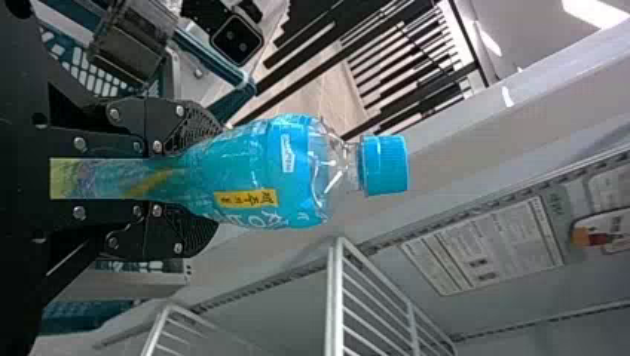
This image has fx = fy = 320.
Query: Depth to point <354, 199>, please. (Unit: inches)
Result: 12 in.
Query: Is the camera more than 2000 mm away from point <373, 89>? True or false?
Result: True.
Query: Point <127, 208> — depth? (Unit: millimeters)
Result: 121 mm.
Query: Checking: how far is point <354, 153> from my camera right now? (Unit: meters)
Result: 0.12 m.
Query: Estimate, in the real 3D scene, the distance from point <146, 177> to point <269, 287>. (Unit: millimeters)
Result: 322 mm.
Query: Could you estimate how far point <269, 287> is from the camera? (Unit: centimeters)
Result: 42 cm.
